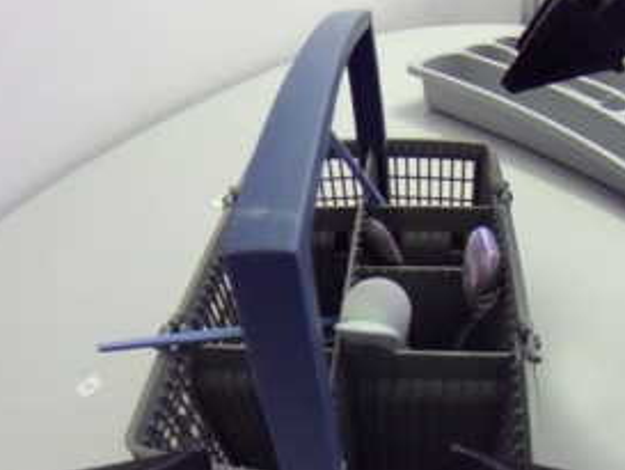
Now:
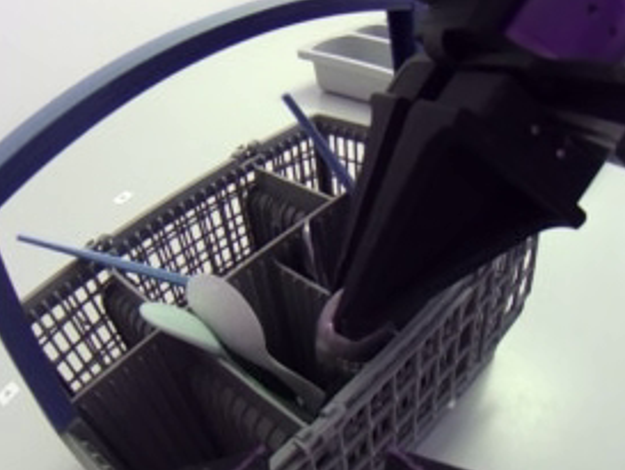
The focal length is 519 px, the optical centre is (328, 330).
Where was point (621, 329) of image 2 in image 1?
out of view
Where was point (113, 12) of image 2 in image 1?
[221, 9]
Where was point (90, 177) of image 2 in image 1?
[191, 174]
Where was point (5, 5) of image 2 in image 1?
out of view
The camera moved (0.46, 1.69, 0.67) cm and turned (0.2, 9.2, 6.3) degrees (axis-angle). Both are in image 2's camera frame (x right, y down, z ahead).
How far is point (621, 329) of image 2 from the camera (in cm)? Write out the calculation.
Match in image 1: out of view, so can't triangulate
Depth ≈ 31.9 cm
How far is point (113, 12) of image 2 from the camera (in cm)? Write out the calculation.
Match in image 1: (221, 9)
Lens distortion: too large to triangulate
Depth ≈ 61.4 cm
